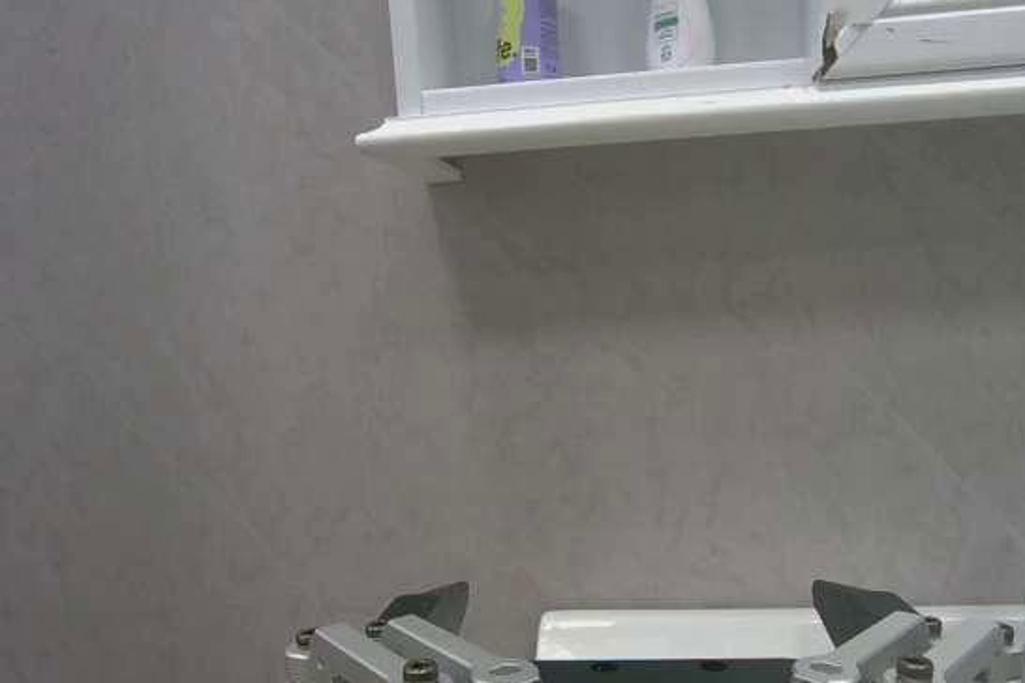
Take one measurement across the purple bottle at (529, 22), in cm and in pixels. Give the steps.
Actual size ≈ 4.0 cm
Endpoints: (498, 24), (557, 21)
Size in the image = √((557 - 498)² + (24 - 21)²) = 59 px
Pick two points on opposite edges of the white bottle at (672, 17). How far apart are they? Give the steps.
Actual size ≈ 4.0 cm
Endpoints: (650, 17), (710, 17)
Size in the image = 710 - 650 = 60 px
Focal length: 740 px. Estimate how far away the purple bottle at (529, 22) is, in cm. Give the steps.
Distance from the camera = focal length · actual size / size in the image = 740 · 4.0 / 59 = 50.2 cm
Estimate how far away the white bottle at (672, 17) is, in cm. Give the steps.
Distance from the camera = focal length · actual size / size in the image = 740 · 4.0 / 60 = 49.3 cm
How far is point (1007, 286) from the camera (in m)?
0.555
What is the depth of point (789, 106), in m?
0.443
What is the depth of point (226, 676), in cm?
69.0
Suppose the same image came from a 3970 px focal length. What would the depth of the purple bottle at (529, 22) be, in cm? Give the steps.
Distance from the camera = focal length · actual size / size in the image = 3970 · 4.0 / 59 = 269.2 cm
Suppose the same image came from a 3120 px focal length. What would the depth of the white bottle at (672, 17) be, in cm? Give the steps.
Distance from the camera = focal length · actual size / size in the image = 3120 · 4.0 / 60 = 208.0 cm
